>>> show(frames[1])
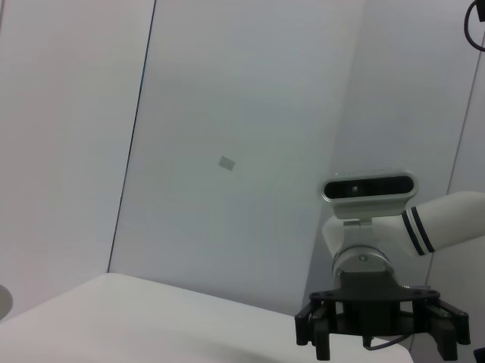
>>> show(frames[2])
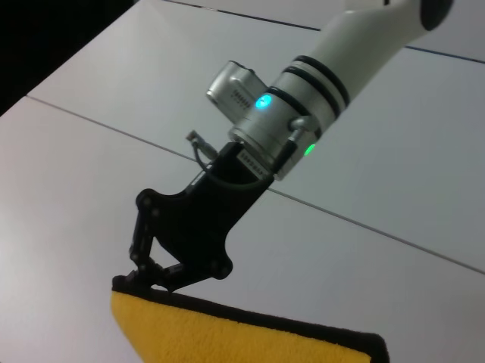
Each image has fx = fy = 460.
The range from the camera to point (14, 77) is 163.6 cm.
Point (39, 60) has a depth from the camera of 169.9 cm.
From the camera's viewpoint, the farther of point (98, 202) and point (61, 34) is point (61, 34).
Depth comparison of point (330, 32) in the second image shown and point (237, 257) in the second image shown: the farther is point (237, 257) in the second image shown.
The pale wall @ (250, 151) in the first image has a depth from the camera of 80.8 cm.
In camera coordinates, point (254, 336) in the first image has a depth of 69.5 cm.
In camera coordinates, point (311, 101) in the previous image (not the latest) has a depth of 79.0 cm.
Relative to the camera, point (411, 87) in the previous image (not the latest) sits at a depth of 77.8 cm.
